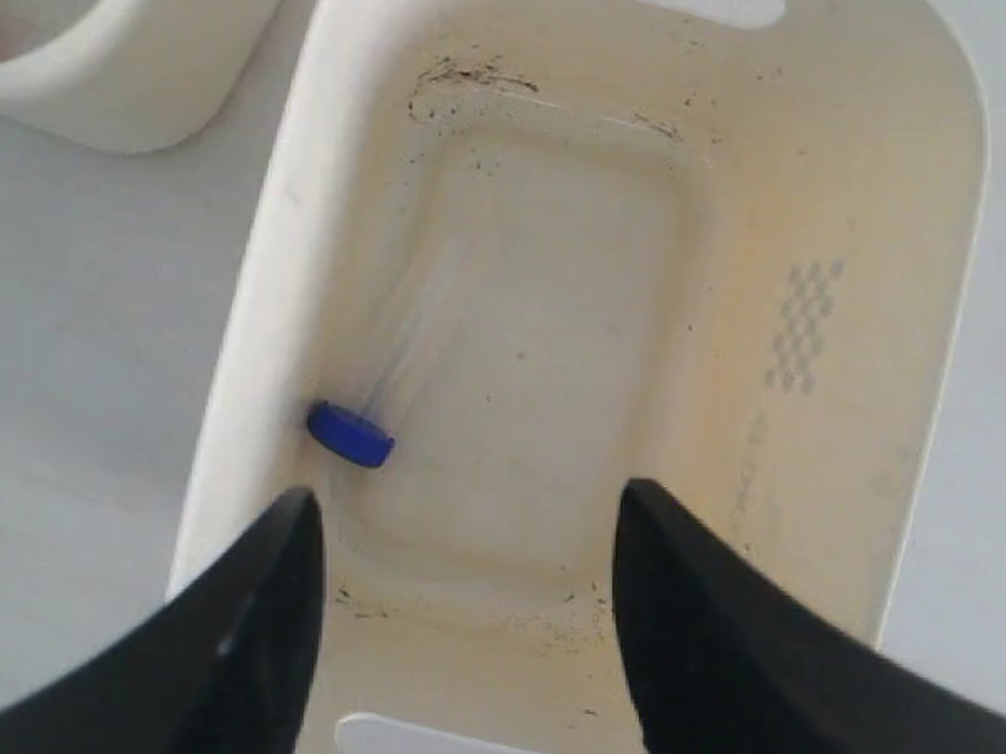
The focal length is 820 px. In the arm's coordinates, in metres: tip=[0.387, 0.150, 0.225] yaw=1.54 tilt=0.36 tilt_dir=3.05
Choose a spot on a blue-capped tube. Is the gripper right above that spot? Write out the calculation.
Blue-capped tube: pixel (377, 384)
Going straight down, the gripper lands at: (446, 401)
Offset right in the image ≈ -0.028 m
Offset up in the image ≈ 0.006 m
Image right, in the arm's axes = (cos(yaw), sin(yaw)) = (cos(1.54), sin(1.54)) = (0.031, 1.000)
Image up, in the arm's axes = (-sin(yaw), cos(yaw)) = (-1.000, 0.031)
Move = offset right × image right + offset up × image up = -0.028 × (0.031, 1.000) + 0.006 × (-1.000, 0.031) = (-0.007, -0.028) m
New position = tip + move = (0.387, 0.150) + (-0.007, -0.028) = (0.380, 0.122) m
Distance to move = √((-0.007)² + (-0.028)²) = 0.029 m
Lined up (within 0.02 m)? 0.029 ≥ 0.02, so no
